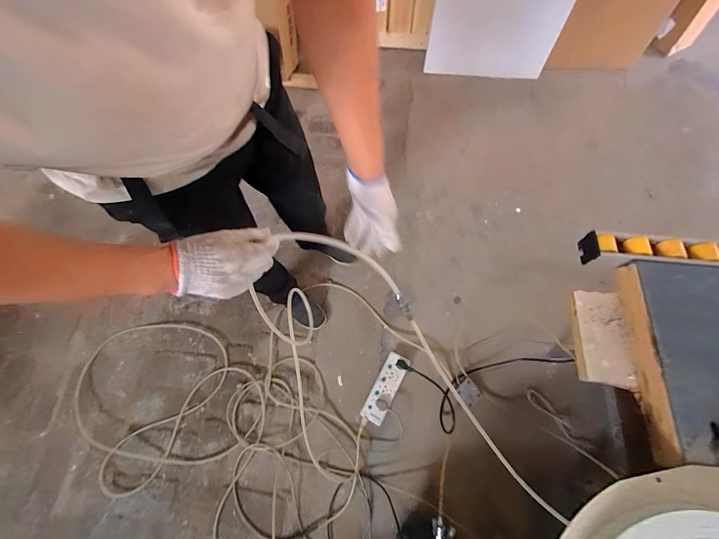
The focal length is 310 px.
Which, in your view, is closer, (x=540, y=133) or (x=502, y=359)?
(x=502, y=359)

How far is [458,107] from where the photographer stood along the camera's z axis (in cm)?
170.9

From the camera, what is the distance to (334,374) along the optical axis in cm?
117.8

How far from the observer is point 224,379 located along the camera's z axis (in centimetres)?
120.5

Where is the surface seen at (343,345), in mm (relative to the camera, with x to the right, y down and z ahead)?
(-62, 303, 1221)

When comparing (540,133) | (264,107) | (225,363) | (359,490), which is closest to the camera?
(264,107)

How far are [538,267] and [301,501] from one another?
123.5 cm

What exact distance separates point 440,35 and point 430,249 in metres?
1.182

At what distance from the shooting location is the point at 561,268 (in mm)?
1238

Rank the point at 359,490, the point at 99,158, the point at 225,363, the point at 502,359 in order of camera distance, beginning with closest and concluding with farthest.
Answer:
the point at 99,158, the point at 359,490, the point at 502,359, the point at 225,363

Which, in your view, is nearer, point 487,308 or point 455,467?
point 455,467

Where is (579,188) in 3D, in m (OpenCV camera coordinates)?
(1.057, -0.390, 1.475)

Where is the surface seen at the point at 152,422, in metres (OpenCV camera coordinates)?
(-0.791, 0.584, 1.169)

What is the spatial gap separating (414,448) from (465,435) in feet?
0.574

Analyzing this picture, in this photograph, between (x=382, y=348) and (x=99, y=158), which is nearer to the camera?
(x=99, y=158)

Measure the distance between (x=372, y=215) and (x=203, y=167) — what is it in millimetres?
282

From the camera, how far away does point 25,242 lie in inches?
12.43

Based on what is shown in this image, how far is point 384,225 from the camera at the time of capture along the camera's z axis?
54.7cm

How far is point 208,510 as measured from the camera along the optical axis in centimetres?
108.6

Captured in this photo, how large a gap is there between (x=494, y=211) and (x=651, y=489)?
127.7cm

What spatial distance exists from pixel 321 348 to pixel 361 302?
243 mm

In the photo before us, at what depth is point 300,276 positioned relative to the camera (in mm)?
1355

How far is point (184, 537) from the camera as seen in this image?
1.031 meters
